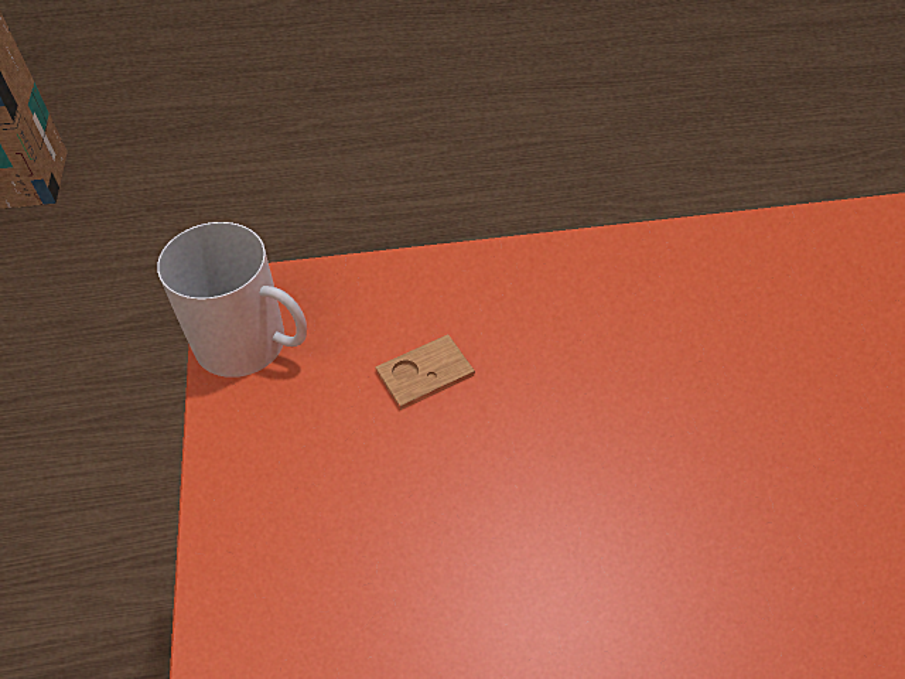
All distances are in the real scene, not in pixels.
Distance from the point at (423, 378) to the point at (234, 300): 0.191m
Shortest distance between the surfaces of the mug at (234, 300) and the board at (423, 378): 0.072m
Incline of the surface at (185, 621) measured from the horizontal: 0 deg
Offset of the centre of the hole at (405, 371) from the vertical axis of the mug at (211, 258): 0.174m
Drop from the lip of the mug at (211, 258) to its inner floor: 0.114m
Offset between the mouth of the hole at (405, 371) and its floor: 0.006m
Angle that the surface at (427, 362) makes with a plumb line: 90 deg
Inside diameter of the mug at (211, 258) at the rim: 0.091m
